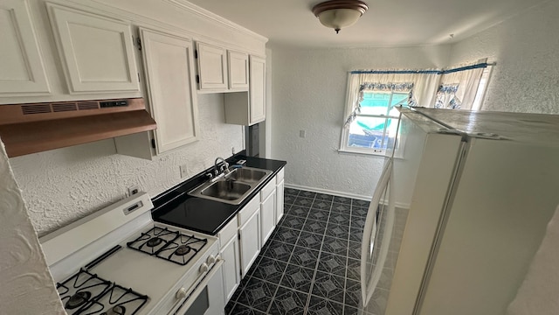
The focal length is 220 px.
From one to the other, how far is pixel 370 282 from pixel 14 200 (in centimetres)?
113

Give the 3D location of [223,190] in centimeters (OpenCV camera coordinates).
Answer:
(-59, 34, 231)

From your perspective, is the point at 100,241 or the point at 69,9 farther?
the point at 100,241

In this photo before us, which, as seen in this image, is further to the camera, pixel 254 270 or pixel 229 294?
pixel 254 270

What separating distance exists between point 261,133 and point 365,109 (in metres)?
1.64

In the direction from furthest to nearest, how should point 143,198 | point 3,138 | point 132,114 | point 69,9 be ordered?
point 143,198 > point 132,114 > point 69,9 > point 3,138

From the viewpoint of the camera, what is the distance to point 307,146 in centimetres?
371

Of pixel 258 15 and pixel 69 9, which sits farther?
pixel 258 15

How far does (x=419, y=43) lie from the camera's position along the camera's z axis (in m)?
2.75

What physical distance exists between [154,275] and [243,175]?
1471mm

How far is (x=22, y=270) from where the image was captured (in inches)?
13.8

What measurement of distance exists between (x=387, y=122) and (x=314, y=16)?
7.02 feet

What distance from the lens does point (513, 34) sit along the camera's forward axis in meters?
1.55

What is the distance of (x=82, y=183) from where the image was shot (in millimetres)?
1240

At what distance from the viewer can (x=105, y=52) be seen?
1.00 metres

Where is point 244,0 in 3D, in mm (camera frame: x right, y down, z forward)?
(-218, -992, 1396)

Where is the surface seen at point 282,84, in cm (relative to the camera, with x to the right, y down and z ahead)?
(5, -117, 354)

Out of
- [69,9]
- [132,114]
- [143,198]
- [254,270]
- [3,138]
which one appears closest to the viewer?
[3,138]

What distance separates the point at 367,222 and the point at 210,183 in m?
1.51

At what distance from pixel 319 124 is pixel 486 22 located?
6.99ft

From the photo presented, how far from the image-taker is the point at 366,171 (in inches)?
138

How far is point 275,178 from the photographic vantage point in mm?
2514

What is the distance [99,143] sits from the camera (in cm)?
129
